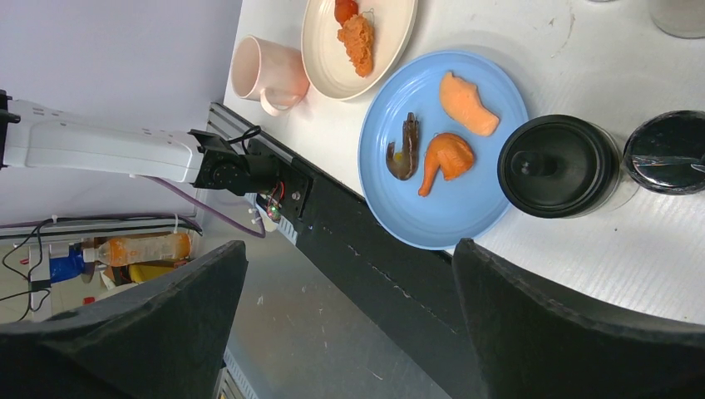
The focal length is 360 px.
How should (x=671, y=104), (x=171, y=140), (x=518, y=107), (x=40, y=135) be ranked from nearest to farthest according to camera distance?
(x=671, y=104) < (x=518, y=107) < (x=40, y=135) < (x=171, y=140)

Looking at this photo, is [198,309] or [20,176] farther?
[20,176]

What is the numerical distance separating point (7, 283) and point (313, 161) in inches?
24.75

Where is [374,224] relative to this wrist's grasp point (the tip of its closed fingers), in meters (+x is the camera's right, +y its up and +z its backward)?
(0.028, -0.009, -0.309)

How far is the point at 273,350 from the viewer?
0.648 metres

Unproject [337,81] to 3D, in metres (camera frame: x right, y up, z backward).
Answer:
(-0.021, 0.166, -0.493)

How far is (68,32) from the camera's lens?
0.601m

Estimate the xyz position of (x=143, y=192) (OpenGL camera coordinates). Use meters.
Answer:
(-0.459, 0.023, -0.780)

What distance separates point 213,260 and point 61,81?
73.6 cm

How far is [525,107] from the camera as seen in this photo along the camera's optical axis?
29.5 centimetres

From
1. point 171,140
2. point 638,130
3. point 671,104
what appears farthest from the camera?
point 171,140

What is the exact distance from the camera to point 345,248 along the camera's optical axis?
1.634 feet

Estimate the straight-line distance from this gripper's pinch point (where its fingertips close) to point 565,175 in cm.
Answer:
13.7

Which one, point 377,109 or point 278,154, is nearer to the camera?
point 377,109

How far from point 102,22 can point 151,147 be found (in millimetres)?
356

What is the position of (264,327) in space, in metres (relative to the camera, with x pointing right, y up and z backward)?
(-0.165, -0.234, -0.668)

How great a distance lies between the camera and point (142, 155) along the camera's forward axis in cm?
43.9

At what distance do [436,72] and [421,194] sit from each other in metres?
0.129

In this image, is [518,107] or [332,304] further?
[332,304]

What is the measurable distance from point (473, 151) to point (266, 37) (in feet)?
1.504

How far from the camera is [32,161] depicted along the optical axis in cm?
36.7

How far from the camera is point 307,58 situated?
1.676 ft

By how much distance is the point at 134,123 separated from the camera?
73.2cm

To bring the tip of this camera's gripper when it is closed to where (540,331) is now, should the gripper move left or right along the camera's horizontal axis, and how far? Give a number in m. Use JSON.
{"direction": "right", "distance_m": 0.044}

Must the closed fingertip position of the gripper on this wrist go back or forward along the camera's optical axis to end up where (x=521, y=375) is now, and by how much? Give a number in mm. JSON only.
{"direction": "back", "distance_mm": 58}

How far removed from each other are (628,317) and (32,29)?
32.33 inches

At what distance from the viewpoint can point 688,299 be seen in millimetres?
247
